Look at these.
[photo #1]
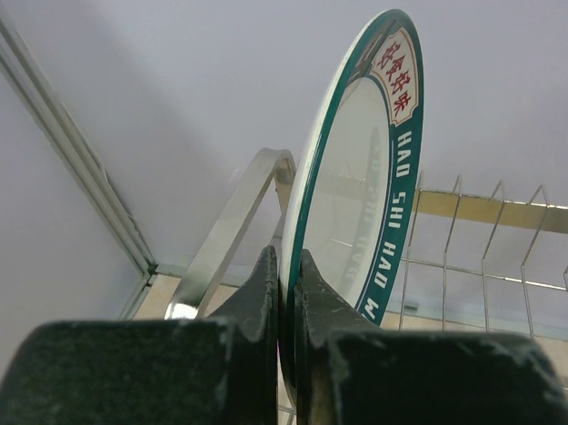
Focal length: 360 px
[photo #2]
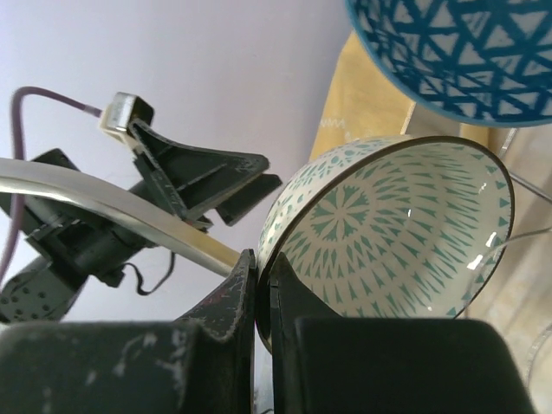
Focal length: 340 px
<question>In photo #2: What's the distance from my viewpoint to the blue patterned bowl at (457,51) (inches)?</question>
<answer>5.2</answer>
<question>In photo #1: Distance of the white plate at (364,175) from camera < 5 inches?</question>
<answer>no</answer>
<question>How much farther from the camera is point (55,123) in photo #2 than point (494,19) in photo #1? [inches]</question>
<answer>7.7</answer>
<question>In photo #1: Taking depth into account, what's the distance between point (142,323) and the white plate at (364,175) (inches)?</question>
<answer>7.8</answer>
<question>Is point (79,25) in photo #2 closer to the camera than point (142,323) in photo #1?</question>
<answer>no</answer>
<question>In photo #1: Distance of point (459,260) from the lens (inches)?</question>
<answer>21.4</answer>
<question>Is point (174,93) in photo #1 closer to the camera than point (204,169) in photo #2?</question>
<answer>no</answer>
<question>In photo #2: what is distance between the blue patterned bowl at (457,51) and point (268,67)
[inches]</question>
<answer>16.9</answer>
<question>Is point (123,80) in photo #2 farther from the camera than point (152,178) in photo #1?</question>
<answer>no</answer>
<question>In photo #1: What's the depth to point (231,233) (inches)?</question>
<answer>9.0</answer>
